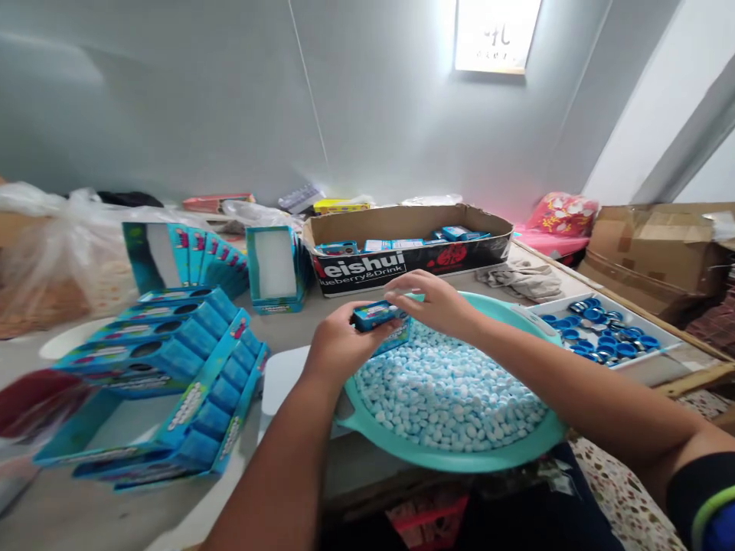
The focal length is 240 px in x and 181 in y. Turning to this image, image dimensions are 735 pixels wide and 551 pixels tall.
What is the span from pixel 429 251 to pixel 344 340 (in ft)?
1.071

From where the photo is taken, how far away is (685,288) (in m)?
0.778

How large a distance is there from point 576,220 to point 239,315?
156.3 centimetres

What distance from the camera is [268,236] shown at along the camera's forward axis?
2.088ft

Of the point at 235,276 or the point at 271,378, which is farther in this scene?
the point at 235,276

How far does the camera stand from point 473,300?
39.0 centimetres

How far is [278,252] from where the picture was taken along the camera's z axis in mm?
644

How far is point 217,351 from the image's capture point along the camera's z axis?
1.203 ft

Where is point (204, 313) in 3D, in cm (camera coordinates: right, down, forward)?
(-19.6, 6.2, 35.8)

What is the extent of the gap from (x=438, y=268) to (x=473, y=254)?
0.096 m

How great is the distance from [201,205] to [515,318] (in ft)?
3.958

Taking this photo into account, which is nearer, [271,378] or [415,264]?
[271,378]

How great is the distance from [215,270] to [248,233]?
12.8 centimetres

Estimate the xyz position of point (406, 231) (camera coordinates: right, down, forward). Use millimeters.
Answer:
(138, -196, 811)

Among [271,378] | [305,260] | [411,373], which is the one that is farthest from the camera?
[305,260]

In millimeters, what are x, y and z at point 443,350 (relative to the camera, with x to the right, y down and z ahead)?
(130, 167, 396)

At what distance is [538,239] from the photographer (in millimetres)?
1217

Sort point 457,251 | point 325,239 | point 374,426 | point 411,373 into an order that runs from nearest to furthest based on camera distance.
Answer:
point 374,426
point 411,373
point 457,251
point 325,239

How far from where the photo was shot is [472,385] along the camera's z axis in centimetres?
30.0

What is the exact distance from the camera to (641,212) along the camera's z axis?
83.9 cm

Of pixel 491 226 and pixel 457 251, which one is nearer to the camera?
pixel 457 251

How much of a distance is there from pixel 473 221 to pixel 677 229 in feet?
3.146

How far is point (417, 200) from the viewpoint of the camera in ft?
3.786
